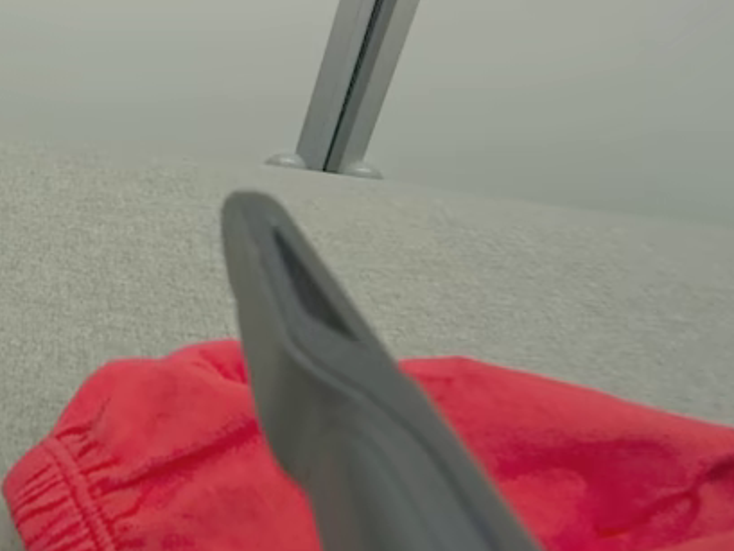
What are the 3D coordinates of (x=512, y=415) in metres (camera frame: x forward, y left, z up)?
(0.253, -0.034, -0.035)

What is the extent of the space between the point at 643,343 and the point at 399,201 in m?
0.134

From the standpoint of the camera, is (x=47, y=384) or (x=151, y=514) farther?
(x=47, y=384)

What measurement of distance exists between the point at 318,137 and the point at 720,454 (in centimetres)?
59.6

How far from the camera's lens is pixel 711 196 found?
955 millimetres

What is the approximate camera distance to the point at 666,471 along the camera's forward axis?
25.8 centimetres

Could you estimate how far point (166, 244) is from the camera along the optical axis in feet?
1.253

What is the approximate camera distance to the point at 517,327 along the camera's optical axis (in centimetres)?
40.2

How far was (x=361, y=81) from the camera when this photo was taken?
807 mm

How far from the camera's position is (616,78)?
0.858m

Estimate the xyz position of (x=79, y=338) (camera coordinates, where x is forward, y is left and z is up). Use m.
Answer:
(0.307, 0.099, -0.024)

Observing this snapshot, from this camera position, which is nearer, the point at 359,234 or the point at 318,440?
the point at 318,440

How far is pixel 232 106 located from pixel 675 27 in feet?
1.243

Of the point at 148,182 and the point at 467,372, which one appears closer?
the point at 467,372

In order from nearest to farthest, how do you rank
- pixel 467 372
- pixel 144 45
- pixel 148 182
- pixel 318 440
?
pixel 318 440
pixel 467 372
pixel 148 182
pixel 144 45

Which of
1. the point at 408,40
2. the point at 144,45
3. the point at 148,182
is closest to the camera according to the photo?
the point at 148,182

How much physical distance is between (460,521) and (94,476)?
0.482ft

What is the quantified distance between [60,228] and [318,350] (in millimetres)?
311

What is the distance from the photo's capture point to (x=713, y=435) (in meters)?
0.270

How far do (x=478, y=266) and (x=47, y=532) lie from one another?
28.7 cm

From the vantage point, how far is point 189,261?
372 millimetres

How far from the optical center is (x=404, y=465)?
7.6 centimetres

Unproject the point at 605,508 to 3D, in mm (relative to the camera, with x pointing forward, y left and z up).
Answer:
(253, -55, -56)
